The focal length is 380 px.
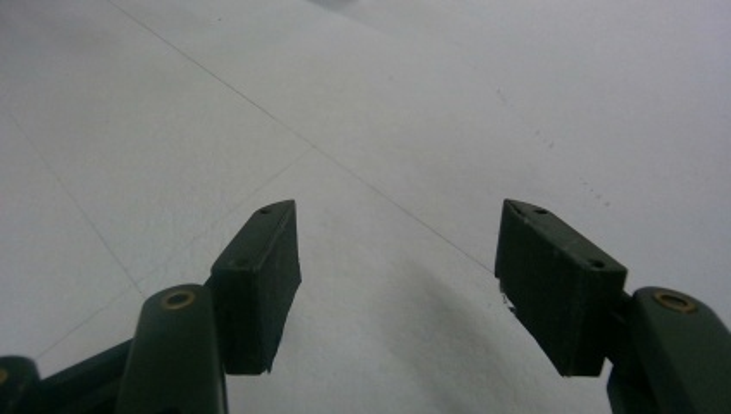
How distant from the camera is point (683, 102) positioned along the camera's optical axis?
184mm

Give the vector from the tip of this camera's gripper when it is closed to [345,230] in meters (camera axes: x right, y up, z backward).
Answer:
(-0.017, -0.003, -0.040)

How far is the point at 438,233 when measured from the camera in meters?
0.150

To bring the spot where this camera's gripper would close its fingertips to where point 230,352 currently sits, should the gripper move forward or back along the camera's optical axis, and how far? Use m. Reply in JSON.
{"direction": "back", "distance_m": 0.043}

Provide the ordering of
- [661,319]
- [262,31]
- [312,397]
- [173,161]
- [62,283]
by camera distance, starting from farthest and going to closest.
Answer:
[262,31] > [173,161] > [62,283] > [312,397] > [661,319]

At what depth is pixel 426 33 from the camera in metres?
0.225

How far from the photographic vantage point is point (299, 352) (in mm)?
127

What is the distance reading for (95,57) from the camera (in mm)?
228

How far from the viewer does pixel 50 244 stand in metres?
0.155

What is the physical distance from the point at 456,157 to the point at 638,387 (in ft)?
0.399

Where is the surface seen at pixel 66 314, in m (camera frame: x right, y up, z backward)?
(-0.110, -0.040, -0.138)

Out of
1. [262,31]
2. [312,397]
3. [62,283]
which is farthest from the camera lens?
[262,31]

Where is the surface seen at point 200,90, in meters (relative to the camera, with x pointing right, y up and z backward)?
(-0.090, 0.064, -0.205)

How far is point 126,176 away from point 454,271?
153 millimetres

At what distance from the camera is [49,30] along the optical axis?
0.814 ft

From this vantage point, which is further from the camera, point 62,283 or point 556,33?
point 556,33

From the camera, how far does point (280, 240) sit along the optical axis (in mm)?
83

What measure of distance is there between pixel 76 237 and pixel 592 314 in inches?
7.29

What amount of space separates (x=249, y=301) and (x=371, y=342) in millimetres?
71

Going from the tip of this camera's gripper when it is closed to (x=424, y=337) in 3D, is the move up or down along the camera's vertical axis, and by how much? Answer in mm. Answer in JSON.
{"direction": "down", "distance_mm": 38}

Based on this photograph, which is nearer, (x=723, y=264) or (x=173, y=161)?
(x=723, y=264)

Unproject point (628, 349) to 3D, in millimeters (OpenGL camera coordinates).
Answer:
(45, -24, -64)

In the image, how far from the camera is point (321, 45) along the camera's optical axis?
0.223 meters

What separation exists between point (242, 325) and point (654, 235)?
0.156 m

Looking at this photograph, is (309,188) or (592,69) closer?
(309,188)

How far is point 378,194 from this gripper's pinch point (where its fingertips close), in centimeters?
5.1

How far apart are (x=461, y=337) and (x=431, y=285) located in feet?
0.067
